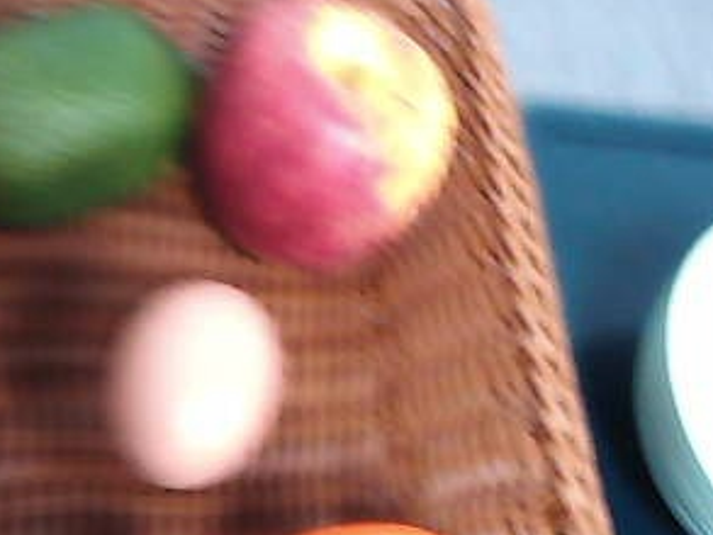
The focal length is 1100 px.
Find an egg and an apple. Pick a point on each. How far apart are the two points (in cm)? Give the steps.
Egg: pixel (193, 370), depth ≈ 28.8 cm
Apple: pixel (329, 115), depth ≈ 29.3 cm
Difference in the image plane ≈ 7.7 cm
Depth difference = 29.3 − 28.8 = 0.5 cm
Total distance = √(difference in the image plane² + depth difference²) = √(7.7² + 0.5²) = 7.7 cm
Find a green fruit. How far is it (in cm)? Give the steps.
Position in the image: (54, 115)
Opposite edges: (29, 17), (78, 216)
Span in the image = √((78 − 29)² + (216 − 17)²) = 205 px
Real span ≈ 5.2 cm
Depth = focal length × real span ÷ span in the image = 1100 × 5.2 ÷ 205 = 27.9 cm
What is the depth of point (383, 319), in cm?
35.3
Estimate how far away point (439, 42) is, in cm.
35.4
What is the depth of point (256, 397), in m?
0.294
